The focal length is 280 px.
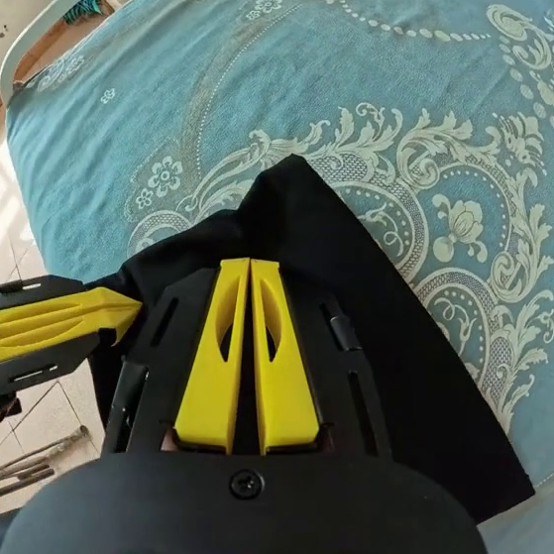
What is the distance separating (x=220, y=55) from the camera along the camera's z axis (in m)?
0.189

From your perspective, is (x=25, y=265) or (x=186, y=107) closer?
(x=186, y=107)

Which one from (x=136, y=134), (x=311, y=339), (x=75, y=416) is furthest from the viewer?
(x=75, y=416)

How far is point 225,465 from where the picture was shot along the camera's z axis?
0.156ft

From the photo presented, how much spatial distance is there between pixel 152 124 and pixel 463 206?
0.768 feet

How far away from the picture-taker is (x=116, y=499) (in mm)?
37

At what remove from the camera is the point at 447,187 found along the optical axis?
0.153 m

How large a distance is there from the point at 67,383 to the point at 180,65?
2.878ft

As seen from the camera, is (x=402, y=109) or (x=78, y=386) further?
(x=78, y=386)

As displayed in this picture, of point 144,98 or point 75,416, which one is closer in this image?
point 144,98

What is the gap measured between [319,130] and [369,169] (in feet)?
0.139

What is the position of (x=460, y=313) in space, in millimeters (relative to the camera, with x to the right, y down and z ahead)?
(108, 21, 144)

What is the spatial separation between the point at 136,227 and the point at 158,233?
2.0 centimetres

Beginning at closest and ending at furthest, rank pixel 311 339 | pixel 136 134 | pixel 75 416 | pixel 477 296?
1. pixel 311 339
2. pixel 477 296
3. pixel 136 134
4. pixel 75 416

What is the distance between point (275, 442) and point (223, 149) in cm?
17.7

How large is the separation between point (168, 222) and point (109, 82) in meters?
0.186

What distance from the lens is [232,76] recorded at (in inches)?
7.24

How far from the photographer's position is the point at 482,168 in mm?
149

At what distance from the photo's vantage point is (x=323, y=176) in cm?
16.5

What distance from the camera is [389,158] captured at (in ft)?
0.524

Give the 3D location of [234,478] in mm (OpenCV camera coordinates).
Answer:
(-7, 40, 46)

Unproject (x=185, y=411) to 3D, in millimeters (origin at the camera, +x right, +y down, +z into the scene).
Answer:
(-22, 33, 61)

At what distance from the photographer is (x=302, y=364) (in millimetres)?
77
